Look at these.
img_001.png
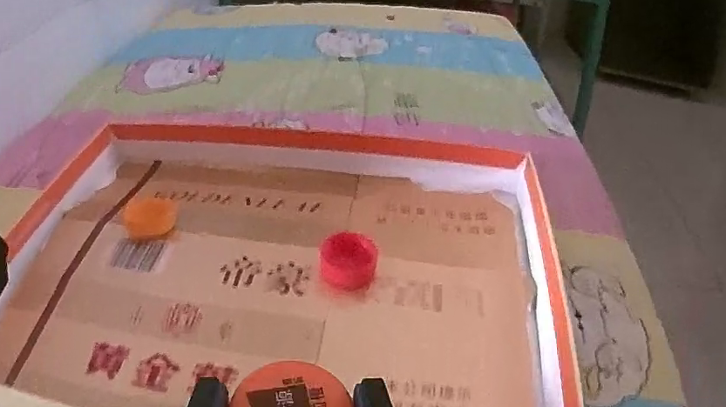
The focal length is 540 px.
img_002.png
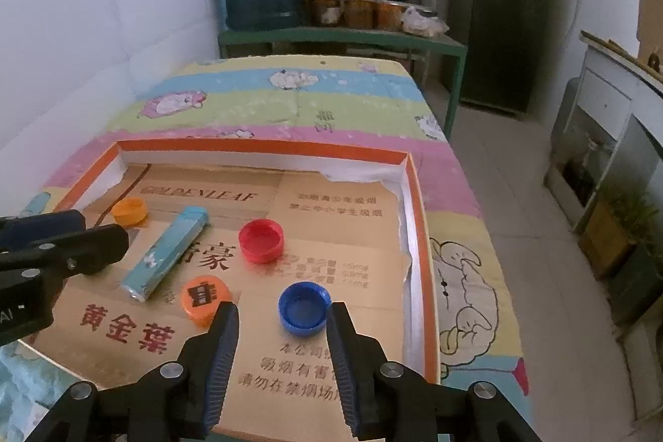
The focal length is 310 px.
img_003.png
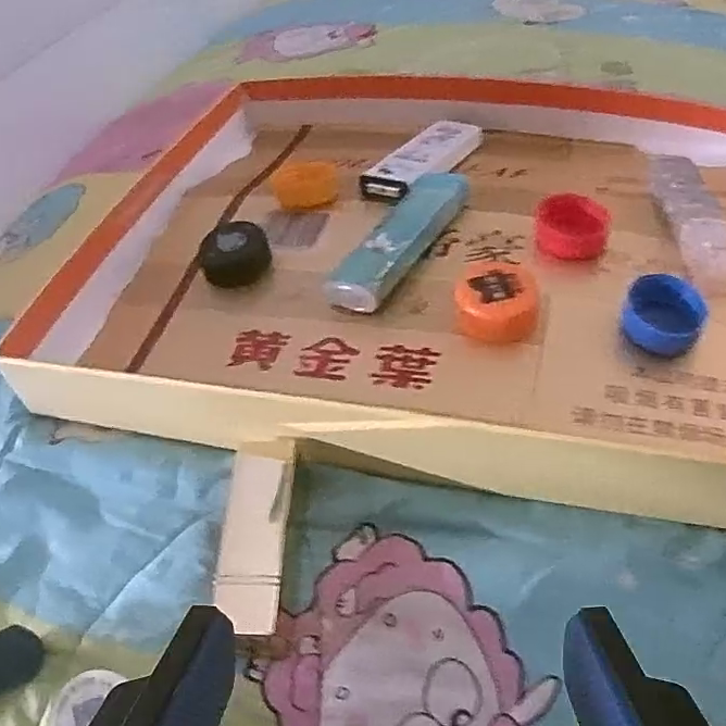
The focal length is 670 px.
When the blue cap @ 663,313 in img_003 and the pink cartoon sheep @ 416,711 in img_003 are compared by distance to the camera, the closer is the pink cartoon sheep.
